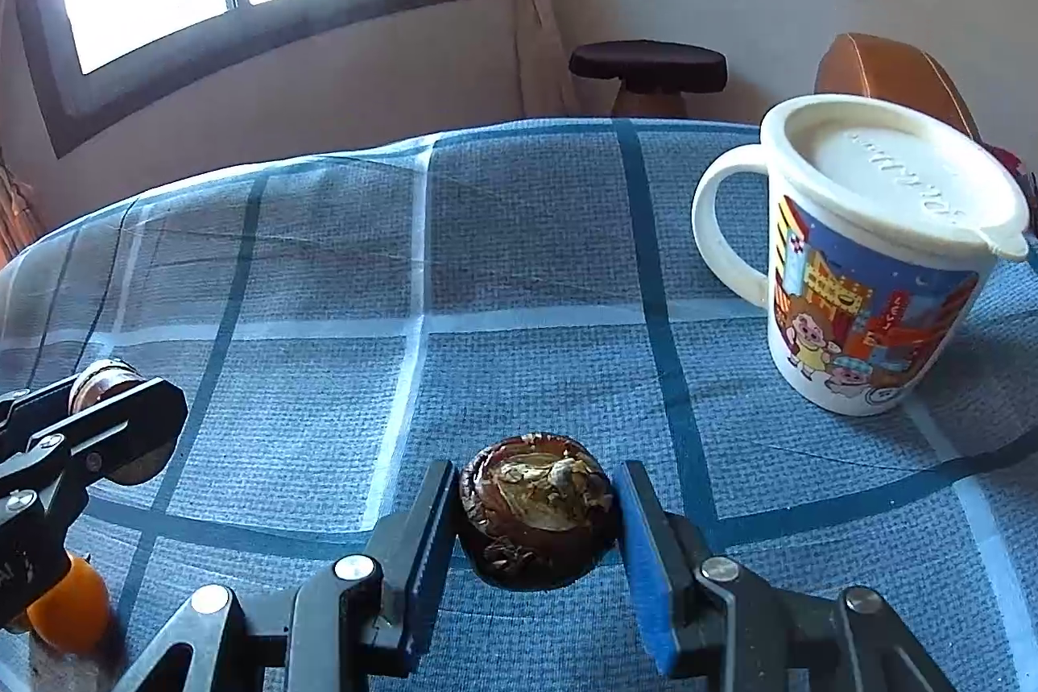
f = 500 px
Suppose someone rolled the printed white mug directly at the dark small fruit located at (542, 515). Would it head toward the right or left of the photo?

Left.

To set a block down between the printed white mug and the dark small fruit located at (542, 515) in the image, which side of the dark small fruit located at (542, 515) should it go on, left or right?

Right.

